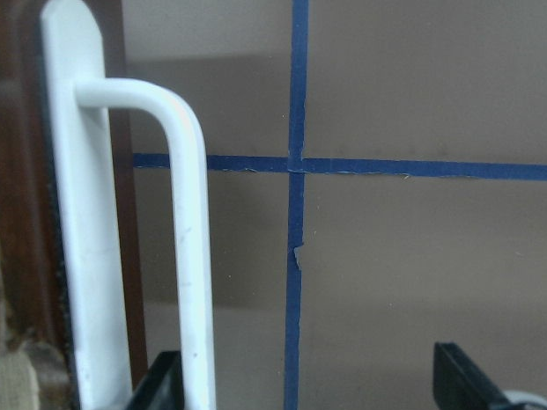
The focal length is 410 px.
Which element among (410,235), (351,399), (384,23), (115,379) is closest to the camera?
(115,379)

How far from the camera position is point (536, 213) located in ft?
0.832

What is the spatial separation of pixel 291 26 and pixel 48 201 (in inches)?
7.06

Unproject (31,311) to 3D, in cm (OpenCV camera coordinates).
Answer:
(-8.0, 3.5, 13.6)

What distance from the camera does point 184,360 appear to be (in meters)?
0.146

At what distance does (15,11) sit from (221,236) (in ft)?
0.582

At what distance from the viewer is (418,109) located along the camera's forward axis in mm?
250

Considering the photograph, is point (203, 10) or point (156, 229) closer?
point (203, 10)

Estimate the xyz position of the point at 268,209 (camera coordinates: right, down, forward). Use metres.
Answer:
(-0.003, 0.003, 0.270)

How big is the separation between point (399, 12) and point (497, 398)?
215mm

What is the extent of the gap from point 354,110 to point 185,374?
7.11 inches

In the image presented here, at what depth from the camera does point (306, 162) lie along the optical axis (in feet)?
0.861

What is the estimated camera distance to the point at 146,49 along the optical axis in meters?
0.260

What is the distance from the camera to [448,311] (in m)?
0.270

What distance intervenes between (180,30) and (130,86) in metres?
0.137

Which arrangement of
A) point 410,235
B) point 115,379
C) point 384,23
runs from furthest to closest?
point 410,235 > point 384,23 > point 115,379

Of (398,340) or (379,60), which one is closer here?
(379,60)

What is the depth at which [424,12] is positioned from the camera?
24.1 cm

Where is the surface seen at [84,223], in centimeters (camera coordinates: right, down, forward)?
(-6.4, 0.6, 13.8)

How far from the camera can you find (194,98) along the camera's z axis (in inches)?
10.34

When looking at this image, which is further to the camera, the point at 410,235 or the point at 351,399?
the point at 351,399

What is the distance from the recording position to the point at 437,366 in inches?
5.62

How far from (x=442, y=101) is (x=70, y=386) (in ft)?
0.788
